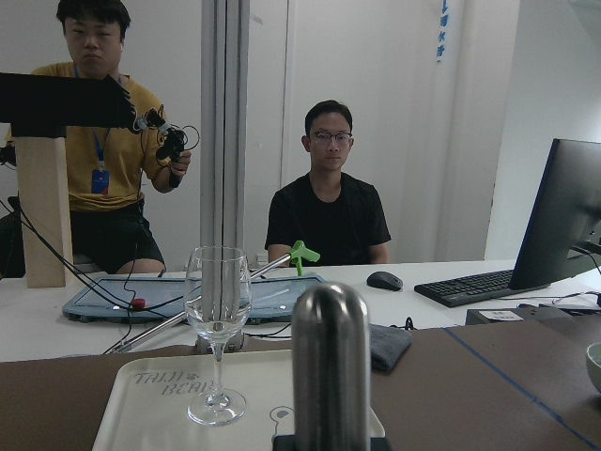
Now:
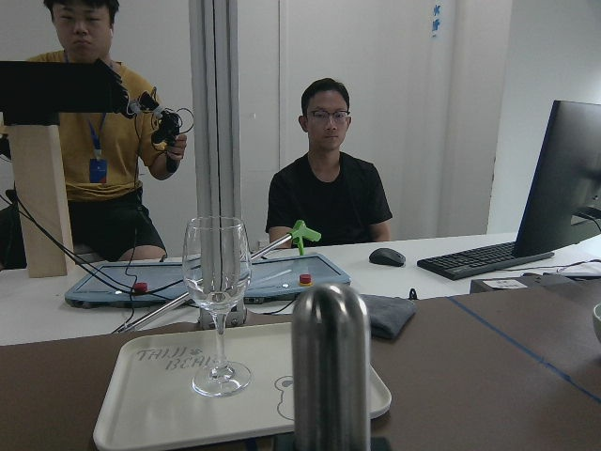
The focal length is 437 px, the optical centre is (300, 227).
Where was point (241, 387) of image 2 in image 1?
[236, 416]
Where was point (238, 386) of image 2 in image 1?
[234, 415]
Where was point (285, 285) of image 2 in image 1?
[283, 306]
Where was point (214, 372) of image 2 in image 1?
[210, 400]
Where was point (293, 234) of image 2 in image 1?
[292, 254]
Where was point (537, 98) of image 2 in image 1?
[538, 127]
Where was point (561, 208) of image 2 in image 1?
[558, 241]
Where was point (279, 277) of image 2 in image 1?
[276, 297]
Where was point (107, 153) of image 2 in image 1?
[110, 165]
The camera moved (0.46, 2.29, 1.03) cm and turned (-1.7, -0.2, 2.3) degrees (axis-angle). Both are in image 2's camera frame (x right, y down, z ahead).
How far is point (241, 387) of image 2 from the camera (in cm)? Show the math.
In image 1: (236, 416)
Lens distortion: small
Corrected for the turn = (236, 416) rotated by (1.7, 0.2, -2.3) degrees = (246, 403)
Disparity in y = 403 − 387 = 16 px
Pixels from centre = 403 − 227 = 176 px
Depth = (focal length × move down − pixels from centre × move ahead) ÷ disparity = (437 × 2.29 − 176 × 1.03) ÷ 16 = (1000.73 − 181.28) ÷ 16 = 819.45 ÷ 16 = 51.2 cm
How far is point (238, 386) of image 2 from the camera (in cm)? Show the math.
In image 1: (234, 415)
Lens distortion: small
Corrected for the turn = (234, 415) rotated by (1.7, 0.2, -2.3) degrees = (244, 402)
Disparity in y = 402 − 386 = 16 px
Pixels from centre = 402 − 227 = 175 px
Depth = (focal length × move down − pixels from centre × move ahead) ÷ disparity = (437 × 2.29 − 175 × 1.03) ÷ 16 = (1000.73 − 180.25) ÷ 16 = 820.48 ÷ 16 = 51.3 cm
